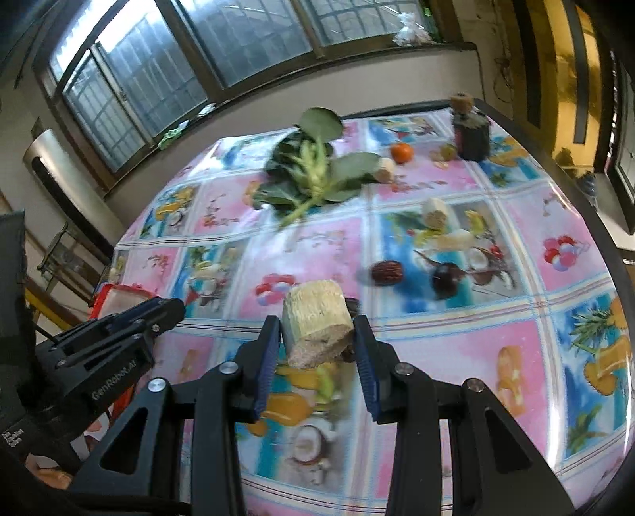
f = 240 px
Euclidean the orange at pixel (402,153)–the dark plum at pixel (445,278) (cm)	20
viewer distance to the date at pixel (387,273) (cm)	18
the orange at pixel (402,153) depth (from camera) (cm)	28
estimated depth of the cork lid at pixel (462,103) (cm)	20
